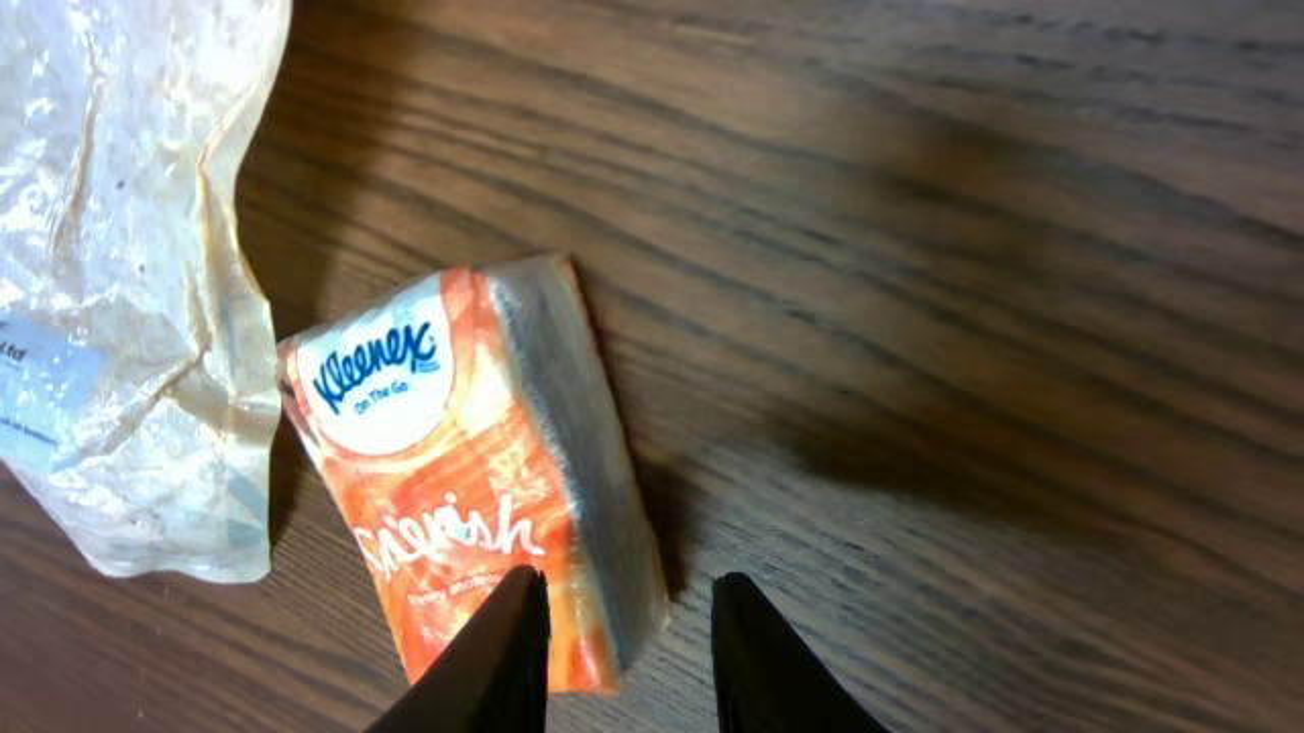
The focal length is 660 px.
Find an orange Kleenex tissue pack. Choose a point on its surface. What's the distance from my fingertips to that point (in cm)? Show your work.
Where the fingertips would meet: pixel (644, 606), depth ≈ 9.5 cm
Orange Kleenex tissue pack: pixel (451, 408), depth ≈ 10.4 cm
Forward = object depth - fingertip depth = 10.4 - 9.5 = 0.9 cm
Right of the fingertips ≈ -3.0 cm
Down from the fingertips ≈ -2.8 cm
Straight-line distance = sqrt(forward^2 + right^2 + down^2) = sqrt(0.9^2 + (-3.0)^2 + (-2.8)^2) = 4.2 cm
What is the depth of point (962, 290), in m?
0.098
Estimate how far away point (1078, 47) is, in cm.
8.6
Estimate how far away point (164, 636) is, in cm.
20.7
